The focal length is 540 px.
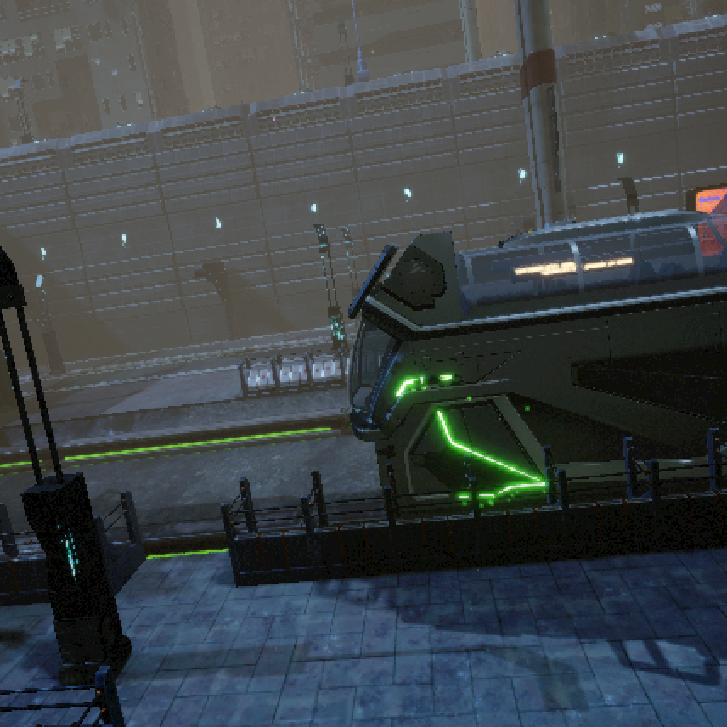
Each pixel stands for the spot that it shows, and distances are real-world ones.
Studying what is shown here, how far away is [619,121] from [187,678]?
32689 millimetres

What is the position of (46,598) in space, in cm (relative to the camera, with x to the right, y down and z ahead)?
(-490, 360, 877)

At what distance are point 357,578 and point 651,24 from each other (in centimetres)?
4498

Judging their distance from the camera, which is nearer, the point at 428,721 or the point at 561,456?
the point at 428,721

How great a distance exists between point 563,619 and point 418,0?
45.7 m

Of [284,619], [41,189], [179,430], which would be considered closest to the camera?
[284,619]

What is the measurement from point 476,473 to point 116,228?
31389mm

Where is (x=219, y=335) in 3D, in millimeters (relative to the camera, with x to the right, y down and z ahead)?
(-9108, -1902, 34492)

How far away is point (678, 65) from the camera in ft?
92.7

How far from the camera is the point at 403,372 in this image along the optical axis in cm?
892

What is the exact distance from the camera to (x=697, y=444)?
8.75 metres

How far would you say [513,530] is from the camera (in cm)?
781

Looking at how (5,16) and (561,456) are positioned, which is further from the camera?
(5,16)

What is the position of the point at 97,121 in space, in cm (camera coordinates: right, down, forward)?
(-2532, -2317, 5008)

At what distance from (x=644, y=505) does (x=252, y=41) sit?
7445cm

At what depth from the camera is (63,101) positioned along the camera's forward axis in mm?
46552

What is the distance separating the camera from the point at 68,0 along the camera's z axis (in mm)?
43573

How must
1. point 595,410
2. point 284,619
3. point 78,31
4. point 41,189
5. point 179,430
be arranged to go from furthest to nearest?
point 78,31
point 41,189
point 179,430
point 595,410
point 284,619

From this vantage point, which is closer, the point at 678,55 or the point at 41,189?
the point at 678,55

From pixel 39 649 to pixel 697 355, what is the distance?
34.0 feet

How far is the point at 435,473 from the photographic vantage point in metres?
9.64

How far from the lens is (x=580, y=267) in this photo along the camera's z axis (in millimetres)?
8298

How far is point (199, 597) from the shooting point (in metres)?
8.30
